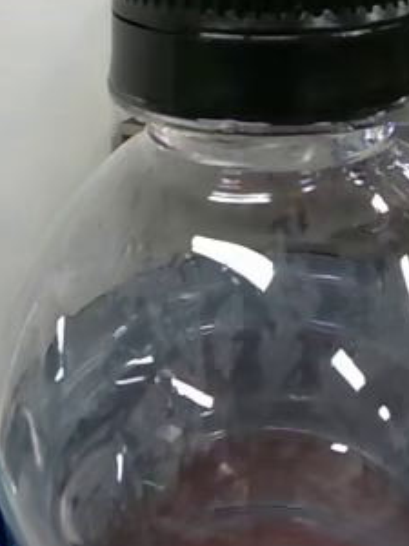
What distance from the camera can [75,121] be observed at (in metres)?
1.675

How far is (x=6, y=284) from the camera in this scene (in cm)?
166.9

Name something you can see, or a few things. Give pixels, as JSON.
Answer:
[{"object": "bottle", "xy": [275, 341]}]

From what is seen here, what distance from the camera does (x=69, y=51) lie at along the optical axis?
5.284 feet

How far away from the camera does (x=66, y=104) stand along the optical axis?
1644mm

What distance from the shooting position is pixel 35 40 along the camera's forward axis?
5.037 feet

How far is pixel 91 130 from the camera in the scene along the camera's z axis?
1.720 m

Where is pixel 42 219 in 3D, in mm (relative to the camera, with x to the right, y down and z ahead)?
(-373, -128, 1692)

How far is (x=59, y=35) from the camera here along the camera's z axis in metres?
1.573

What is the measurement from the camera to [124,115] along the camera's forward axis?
5.830ft
